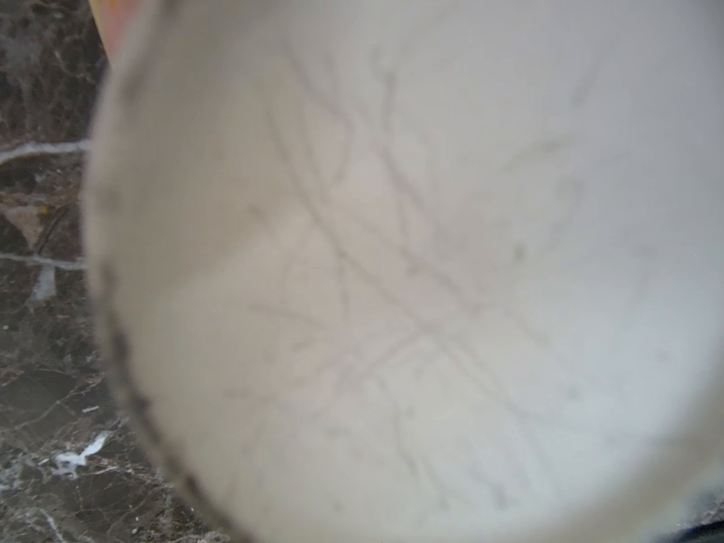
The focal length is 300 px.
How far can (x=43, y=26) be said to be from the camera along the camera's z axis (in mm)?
97

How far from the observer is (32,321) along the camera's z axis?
112mm

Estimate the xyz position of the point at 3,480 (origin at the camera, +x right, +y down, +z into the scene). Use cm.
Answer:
(-16.0, 8.7, 12.1)

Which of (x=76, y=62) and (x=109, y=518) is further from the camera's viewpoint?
(x=109, y=518)

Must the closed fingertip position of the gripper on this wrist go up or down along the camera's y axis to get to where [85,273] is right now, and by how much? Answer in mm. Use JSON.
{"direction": "up", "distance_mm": 50}

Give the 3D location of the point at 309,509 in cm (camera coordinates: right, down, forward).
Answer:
(-1.5, 6.1, 8.2)

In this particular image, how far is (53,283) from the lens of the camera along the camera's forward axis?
0.111 meters

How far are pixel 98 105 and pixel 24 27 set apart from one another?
0.033 metres

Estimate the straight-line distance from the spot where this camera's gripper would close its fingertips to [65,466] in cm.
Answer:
13.0

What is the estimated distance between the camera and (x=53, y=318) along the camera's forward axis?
0.370 feet

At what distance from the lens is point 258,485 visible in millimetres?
83

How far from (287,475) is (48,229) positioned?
4.97 inches

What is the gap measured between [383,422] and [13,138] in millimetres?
160

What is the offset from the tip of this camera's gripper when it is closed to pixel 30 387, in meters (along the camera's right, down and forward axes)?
(-0.131, -0.005, 0.022)

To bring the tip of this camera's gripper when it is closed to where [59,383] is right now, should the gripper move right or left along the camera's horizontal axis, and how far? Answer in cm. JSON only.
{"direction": "left", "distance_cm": 11.9}

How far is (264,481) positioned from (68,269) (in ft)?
0.359

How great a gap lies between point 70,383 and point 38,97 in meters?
0.106

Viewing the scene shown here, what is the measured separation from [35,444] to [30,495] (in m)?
0.025

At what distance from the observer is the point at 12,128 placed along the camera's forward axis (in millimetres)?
100

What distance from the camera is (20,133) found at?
0.332 feet

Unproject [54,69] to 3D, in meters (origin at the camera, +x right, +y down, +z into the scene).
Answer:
(-0.111, -0.068, 0.100)

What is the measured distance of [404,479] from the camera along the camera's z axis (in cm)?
8.3

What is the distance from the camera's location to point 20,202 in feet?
0.343

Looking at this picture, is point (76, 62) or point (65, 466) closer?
point (76, 62)
